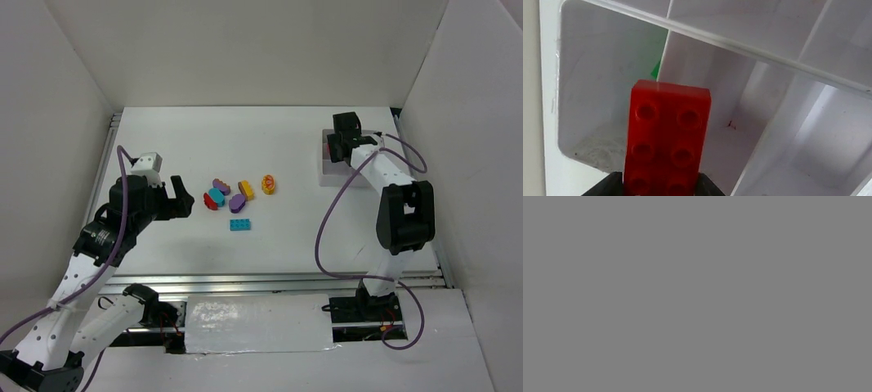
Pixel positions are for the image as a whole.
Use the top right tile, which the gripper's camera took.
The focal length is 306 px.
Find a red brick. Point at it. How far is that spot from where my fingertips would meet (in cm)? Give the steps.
Where the fingertips would meet: at (657, 180), depth: about 14.9 cm
Red brick: at (666, 145), depth: about 13.0 cm
Ahead = object depth - fingertip depth = 13.0 - 14.9 = -1.9 cm
Right of the fingertips: about 0.5 cm
Down from the fingertips: about -1.8 cm
Straight-line distance = sqrt(ahead^2 + right^2 + down^2) = sqrt((-1.9)^2 + 0.5^2 + (-1.8)^2) = 2.7 cm
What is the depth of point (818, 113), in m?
0.205
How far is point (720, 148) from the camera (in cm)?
22.7
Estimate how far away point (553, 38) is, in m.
0.382
